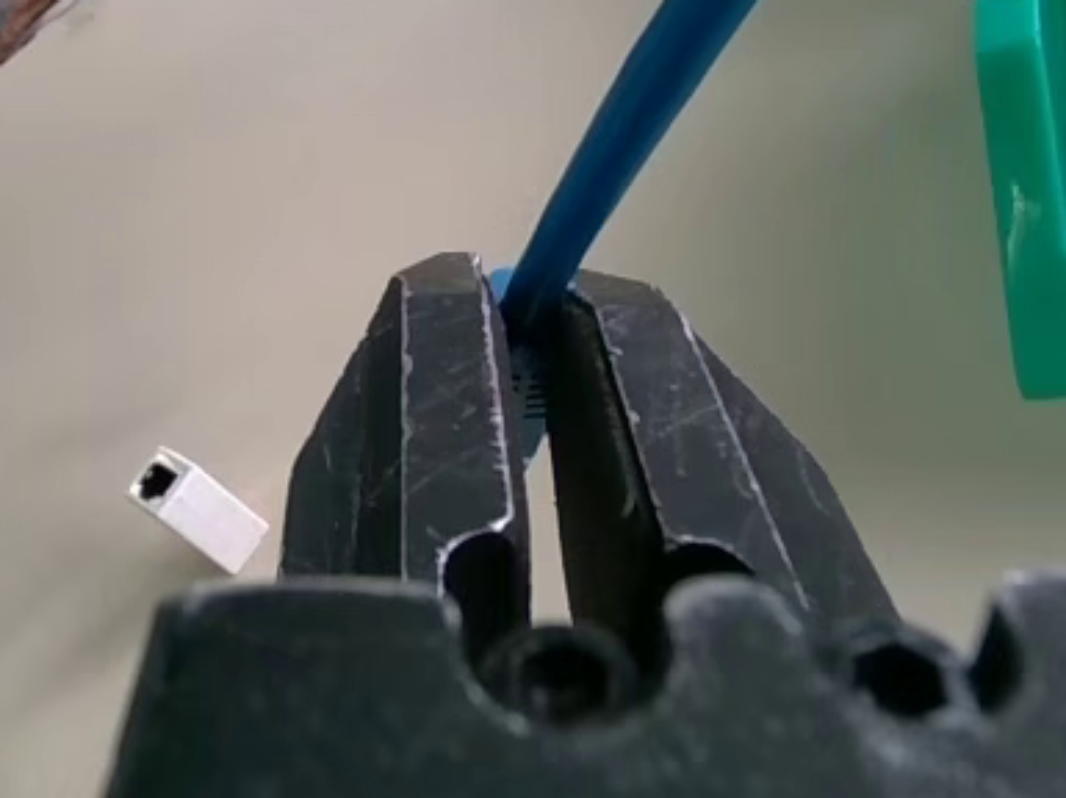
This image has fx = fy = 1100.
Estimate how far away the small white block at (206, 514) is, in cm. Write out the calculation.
Physical span ≈ 3.7 cm
Edge pixels: (145, 469), (254, 550)
Span in the image = √((254 - 145)² + (550 - 469)²) = 136 px
Depth = focal length × physical span / span in the image = 1100 × 3.7 / 136 = 29.9 cm
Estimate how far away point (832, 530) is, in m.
0.068
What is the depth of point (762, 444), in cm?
7.4
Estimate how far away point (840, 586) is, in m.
0.065
